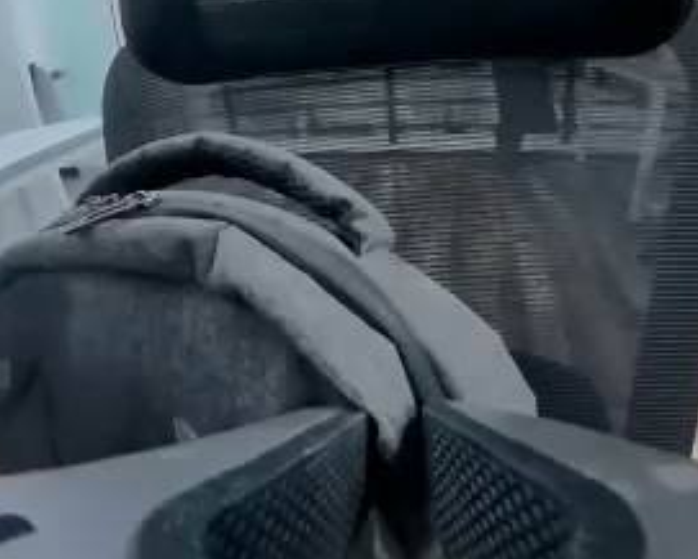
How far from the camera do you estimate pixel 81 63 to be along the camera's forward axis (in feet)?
8.283

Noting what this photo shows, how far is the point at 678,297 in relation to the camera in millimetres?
229

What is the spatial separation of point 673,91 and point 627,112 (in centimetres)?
4.2

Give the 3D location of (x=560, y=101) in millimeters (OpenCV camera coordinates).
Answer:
(141, -117, 218)

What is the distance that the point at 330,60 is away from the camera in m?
0.241

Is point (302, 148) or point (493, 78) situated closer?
point (493, 78)

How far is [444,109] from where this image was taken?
24.0cm

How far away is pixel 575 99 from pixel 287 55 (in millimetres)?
204

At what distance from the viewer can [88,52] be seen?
8.306ft

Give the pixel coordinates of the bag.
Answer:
(145,320)

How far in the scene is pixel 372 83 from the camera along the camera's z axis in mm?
248

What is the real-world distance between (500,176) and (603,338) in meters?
0.143

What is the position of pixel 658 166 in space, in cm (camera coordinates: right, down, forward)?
(21.4, -7.3, 21.1)

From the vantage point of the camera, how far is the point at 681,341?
9.26 inches

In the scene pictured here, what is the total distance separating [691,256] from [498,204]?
6.08 inches

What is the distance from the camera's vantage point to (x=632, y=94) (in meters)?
0.203
